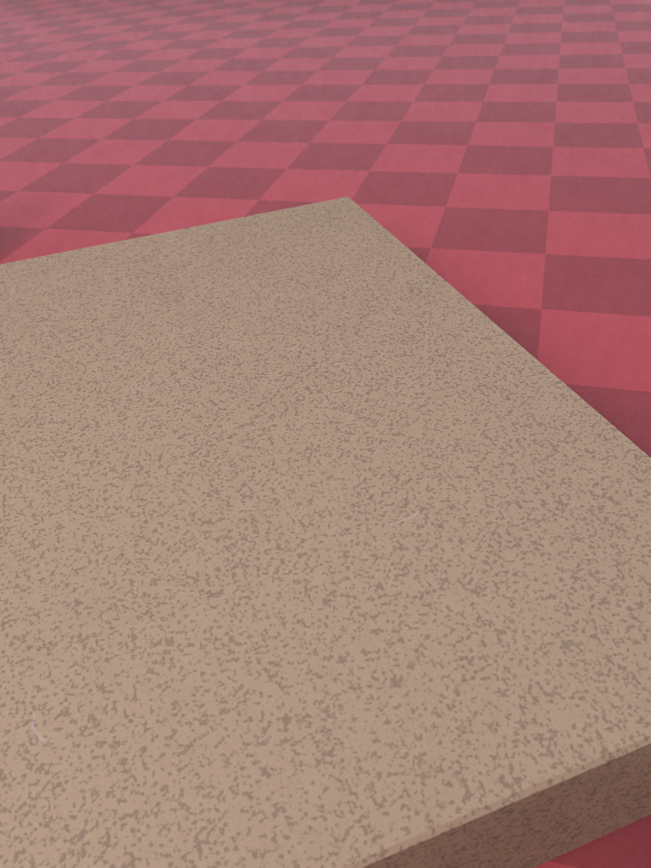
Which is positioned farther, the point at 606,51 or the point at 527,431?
the point at 606,51

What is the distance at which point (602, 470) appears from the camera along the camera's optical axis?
0.539ft

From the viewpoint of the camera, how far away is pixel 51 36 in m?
0.889

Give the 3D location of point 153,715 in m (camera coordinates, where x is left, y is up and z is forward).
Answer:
(0.029, -0.048, 0.123)

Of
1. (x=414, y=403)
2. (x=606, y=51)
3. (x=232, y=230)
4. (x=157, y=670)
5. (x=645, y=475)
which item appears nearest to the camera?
(x=157, y=670)

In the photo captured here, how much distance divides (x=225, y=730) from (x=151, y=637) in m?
0.025

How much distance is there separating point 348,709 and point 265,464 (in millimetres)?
67

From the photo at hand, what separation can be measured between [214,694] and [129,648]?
0.065 feet

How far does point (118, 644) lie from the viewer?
135mm

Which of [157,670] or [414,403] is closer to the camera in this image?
[157,670]

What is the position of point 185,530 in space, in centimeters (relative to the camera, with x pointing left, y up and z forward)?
(3.0, -2.1, 15.8)

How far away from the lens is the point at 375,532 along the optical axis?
0.153 metres

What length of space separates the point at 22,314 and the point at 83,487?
99 millimetres

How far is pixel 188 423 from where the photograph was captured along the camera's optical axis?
0.188m

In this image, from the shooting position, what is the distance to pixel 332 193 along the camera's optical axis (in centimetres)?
40.4

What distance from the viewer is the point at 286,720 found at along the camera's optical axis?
0.121 m

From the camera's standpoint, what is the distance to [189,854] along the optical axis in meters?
0.105

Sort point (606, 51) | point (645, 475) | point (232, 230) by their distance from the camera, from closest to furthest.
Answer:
point (645, 475) → point (232, 230) → point (606, 51)

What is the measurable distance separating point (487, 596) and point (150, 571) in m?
0.068

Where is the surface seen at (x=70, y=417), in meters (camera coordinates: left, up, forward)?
(0.068, 0.004, 0.194)

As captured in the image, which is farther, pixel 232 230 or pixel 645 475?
pixel 232 230

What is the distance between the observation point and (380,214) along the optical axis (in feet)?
1.232

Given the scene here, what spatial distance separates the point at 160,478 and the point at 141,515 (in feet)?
0.041
